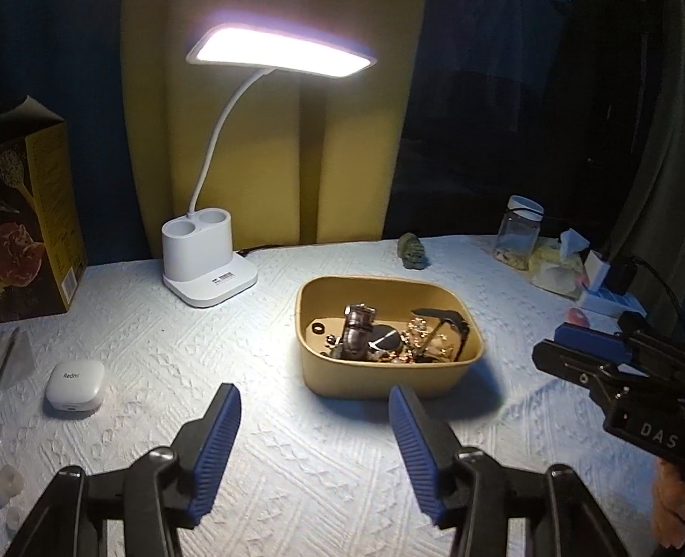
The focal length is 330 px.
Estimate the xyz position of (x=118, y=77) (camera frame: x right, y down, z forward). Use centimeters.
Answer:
(-27.4, -26.8, 29.0)

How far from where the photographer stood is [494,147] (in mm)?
732

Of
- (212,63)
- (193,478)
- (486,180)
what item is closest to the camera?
(193,478)

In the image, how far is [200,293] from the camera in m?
0.344

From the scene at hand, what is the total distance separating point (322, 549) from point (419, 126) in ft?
2.251

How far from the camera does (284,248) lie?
1.584 feet

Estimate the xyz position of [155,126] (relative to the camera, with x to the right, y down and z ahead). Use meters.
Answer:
(-0.227, -0.197, 0.335)

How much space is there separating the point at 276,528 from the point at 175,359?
0.180 meters

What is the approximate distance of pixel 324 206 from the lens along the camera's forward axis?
47.9cm

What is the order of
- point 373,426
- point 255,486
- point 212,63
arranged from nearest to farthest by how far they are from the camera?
point 212,63, point 255,486, point 373,426

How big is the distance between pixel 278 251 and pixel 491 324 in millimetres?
309

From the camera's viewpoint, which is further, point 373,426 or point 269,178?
point 269,178

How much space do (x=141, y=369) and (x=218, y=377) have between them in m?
0.076

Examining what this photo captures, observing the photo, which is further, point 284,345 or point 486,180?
point 486,180

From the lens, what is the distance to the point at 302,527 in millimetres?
173

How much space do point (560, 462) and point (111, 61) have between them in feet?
2.196

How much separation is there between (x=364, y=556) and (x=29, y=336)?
401mm

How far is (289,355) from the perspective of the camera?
0.305 metres

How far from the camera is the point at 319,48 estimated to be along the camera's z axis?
7.62 inches

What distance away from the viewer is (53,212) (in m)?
0.258

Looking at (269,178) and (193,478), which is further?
(269,178)

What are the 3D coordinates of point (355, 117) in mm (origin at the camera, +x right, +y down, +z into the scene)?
(21, -208, 391)

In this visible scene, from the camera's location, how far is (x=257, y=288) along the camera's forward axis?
38.9cm
